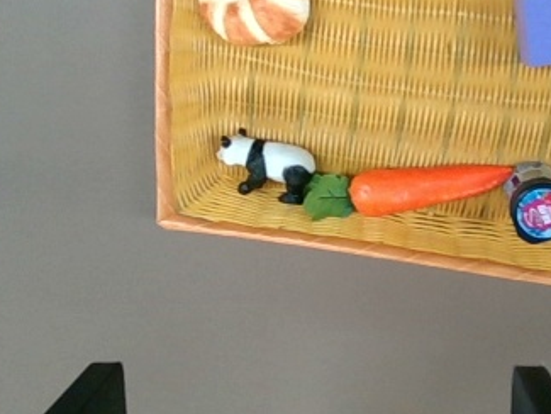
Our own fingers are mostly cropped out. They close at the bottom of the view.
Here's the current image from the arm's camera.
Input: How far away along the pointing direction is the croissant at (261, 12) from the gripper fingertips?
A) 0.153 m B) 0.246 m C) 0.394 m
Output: C)
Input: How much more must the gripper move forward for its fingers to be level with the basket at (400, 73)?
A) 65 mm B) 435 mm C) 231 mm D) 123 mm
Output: B)
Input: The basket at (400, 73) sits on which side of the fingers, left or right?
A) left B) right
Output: B)
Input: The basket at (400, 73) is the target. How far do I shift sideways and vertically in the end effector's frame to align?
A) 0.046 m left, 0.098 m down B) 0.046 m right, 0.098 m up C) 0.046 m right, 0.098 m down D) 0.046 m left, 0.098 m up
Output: B)
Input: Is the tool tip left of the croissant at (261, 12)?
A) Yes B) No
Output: B)
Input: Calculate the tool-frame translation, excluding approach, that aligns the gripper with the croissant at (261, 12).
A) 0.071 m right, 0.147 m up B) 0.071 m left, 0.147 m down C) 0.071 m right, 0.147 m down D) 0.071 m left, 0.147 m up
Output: D)
